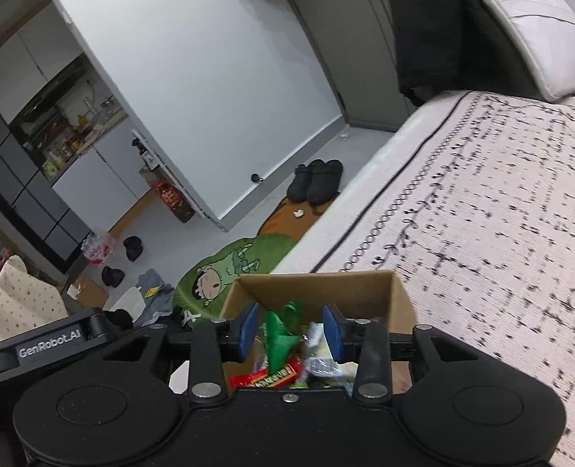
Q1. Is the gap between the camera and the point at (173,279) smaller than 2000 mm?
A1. yes

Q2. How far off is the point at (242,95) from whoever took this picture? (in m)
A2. approximately 1.174 m

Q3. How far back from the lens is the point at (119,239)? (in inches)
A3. approximately 79.0 in

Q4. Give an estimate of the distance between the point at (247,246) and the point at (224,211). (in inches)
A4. approximately 9.9 in

